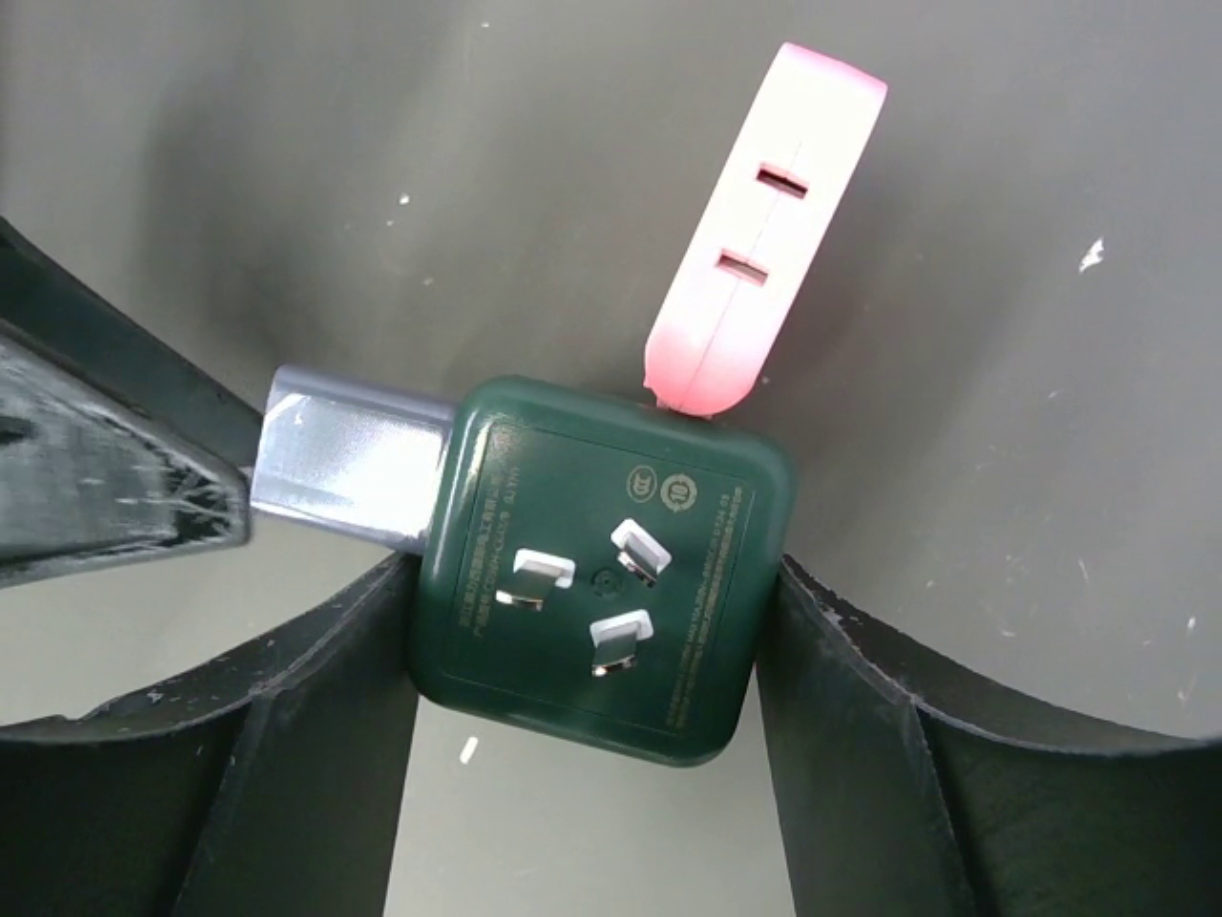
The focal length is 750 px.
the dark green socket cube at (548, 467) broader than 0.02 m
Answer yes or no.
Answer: yes
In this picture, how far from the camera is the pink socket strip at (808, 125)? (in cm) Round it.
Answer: approximately 11 cm
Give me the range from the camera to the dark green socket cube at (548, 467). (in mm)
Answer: approximately 118 mm
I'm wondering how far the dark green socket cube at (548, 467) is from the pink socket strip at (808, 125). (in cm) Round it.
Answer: approximately 6 cm
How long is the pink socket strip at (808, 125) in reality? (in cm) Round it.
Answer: approximately 6 cm
